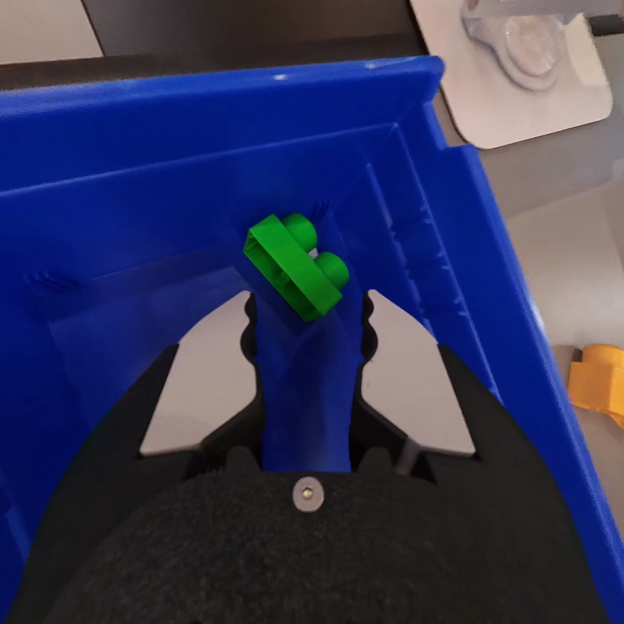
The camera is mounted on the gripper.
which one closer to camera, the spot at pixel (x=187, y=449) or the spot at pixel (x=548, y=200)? Of the spot at pixel (x=548, y=200) and the spot at pixel (x=187, y=449), the one nearer the lens is the spot at pixel (x=187, y=449).
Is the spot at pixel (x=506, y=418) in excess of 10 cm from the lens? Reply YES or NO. NO.
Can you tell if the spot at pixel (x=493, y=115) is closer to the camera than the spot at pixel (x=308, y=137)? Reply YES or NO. NO.
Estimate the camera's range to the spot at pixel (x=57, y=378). By my estimate, the spot at pixel (x=57, y=378) is 13.6 cm from the camera.
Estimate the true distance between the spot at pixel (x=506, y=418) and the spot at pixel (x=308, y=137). The estimated distance from the spot at pixel (x=308, y=137) to the spot at pixel (x=506, y=418) is 11.8 cm.
